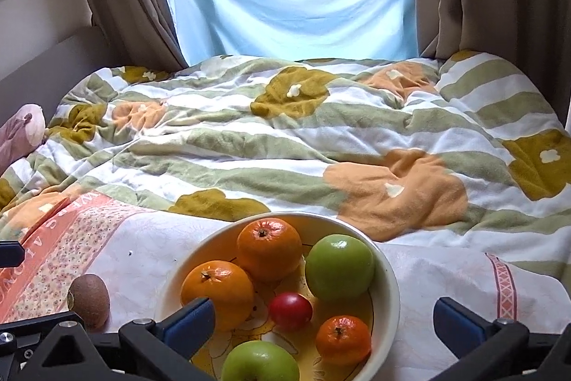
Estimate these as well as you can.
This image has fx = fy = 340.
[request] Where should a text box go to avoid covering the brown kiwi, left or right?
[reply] right
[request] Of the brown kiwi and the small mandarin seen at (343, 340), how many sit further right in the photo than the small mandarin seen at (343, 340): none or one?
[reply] none
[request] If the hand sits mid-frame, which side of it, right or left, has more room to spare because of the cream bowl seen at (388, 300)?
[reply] left
